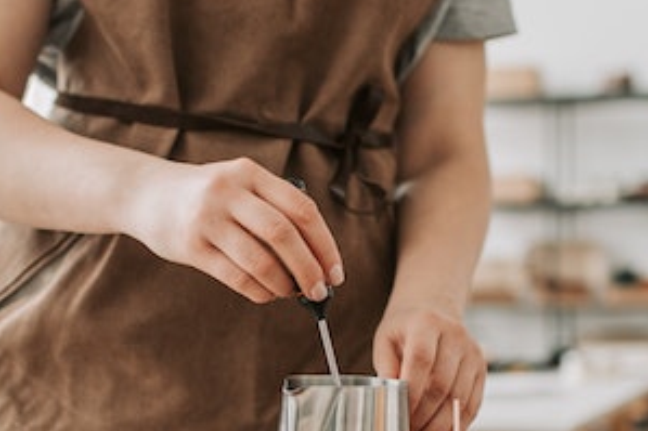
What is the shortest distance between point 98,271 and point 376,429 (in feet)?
1.26

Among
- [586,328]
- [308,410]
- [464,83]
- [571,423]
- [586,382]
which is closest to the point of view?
[308,410]

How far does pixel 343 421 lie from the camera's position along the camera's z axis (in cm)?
78

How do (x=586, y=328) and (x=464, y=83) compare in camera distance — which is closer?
(x=464, y=83)

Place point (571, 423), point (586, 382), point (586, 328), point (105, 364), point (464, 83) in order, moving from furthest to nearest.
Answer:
point (586, 328) → point (586, 382) → point (571, 423) → point (464, 83) → point (105, 364)

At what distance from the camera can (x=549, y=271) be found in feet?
17.9

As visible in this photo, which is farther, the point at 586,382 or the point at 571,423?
the point at 586,382

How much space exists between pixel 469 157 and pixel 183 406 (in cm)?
39

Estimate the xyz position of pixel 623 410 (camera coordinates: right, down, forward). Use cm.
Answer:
(77, 50, 320)

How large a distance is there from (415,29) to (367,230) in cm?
20

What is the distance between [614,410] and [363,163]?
1.84 metres

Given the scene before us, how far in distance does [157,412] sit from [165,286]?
0.11m

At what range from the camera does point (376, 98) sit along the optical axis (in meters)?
1.16

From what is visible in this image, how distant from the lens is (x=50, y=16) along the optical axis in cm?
117

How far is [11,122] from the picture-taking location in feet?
3.27

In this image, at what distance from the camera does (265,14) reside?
113cm

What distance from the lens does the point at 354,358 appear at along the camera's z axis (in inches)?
45.5

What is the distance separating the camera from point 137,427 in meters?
1.07

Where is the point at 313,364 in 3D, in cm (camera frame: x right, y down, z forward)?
(-1, 13, 113)

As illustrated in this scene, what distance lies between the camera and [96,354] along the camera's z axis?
108 cm

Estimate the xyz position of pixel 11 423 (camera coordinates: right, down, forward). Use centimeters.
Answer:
(-27, 18, 109)

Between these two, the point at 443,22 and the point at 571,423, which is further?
the point at 571,423

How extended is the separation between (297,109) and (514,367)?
3.00m
